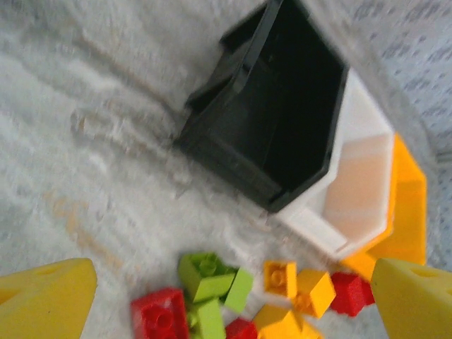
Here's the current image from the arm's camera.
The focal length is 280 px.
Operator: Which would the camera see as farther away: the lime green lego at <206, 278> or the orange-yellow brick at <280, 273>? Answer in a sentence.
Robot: Out of the lime green lego at <206, 278> and the orange-yellow brick at <280, 273>, the one further from the camera is the orange-yellow brick.
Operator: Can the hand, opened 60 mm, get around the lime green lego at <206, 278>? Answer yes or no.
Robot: yes
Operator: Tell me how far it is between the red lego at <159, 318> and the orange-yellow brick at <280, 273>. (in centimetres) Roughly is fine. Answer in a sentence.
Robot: The orange-yellow brick at <280, 273> lies at a distance from the red lego at <159, 318> of about 13 cm.
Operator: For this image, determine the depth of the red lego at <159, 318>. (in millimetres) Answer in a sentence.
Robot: The camera sees the red lego at <159, 318> at a depth of 194 mm.
